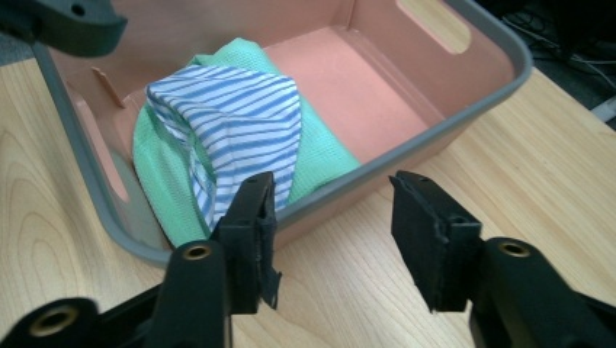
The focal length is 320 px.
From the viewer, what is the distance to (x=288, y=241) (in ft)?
0.699

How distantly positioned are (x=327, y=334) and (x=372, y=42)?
26.8cm

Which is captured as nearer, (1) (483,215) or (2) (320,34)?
(1) (483,215)

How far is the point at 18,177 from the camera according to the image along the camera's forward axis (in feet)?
0.725

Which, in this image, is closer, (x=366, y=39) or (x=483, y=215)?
(x=483, y=215)

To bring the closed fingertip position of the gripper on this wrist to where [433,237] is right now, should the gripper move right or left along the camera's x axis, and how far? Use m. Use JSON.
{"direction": "right", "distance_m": 0.022}

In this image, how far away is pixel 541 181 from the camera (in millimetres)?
272

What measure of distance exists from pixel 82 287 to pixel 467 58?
31.3 cm

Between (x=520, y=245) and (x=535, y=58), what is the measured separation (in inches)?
69.76

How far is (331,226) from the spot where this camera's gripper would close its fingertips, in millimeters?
121

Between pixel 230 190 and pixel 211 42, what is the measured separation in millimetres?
145

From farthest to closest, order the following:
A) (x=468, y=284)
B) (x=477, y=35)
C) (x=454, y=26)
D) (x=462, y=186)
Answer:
(x=454, y=26), (x=462, y=186), (x=477, y=35), (x=468, y=284)

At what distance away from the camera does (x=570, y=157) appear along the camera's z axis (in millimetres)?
289

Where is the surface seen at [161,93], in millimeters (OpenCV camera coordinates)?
(-103, -57, 222)

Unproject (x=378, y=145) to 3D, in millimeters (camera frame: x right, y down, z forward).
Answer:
(59, -23, 263)

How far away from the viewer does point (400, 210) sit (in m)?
0.100

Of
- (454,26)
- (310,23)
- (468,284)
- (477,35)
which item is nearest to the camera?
(468,284)

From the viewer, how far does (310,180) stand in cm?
21.4

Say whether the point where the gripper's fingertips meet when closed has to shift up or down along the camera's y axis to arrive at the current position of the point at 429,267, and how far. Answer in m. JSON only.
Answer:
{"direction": "down", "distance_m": 0.017}

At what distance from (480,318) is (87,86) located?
10.01 inches

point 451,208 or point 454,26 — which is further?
point 454,26

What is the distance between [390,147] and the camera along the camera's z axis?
264 mm

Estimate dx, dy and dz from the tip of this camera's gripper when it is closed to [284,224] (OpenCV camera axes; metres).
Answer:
(-0.019, 0.016, 0.028)

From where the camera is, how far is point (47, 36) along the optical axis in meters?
0.104

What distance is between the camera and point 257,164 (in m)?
0.214

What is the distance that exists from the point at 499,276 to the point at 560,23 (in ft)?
5.858

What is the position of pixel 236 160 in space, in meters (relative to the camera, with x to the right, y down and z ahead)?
(-0.047, -0.009, 0.208)
